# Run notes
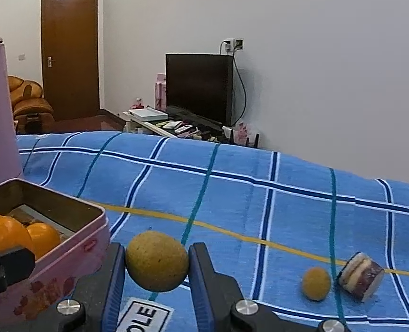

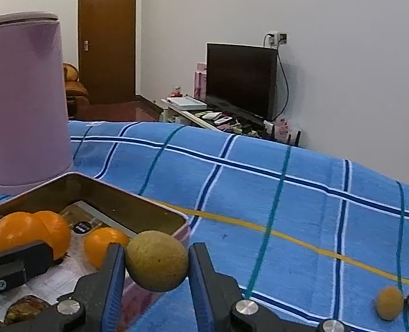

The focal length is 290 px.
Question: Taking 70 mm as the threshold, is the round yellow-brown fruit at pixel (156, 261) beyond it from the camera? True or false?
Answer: True.

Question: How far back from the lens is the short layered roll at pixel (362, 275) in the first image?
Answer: The depth is 209 mm.

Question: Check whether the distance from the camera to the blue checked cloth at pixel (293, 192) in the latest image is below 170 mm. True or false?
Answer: False.

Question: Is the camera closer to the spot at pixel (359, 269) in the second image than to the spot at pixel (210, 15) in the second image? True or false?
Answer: True.

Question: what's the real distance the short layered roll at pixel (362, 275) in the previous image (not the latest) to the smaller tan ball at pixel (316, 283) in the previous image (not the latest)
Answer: Around 42 mm, point to point.

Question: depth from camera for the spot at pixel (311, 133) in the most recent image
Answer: 1582 mm, roughly.

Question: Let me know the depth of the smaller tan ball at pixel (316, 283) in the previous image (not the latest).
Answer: Roughly 216 mm.

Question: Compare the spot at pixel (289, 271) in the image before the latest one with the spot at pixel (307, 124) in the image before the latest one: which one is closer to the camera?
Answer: the spot at pixel (289, 271) in the image before the latest one

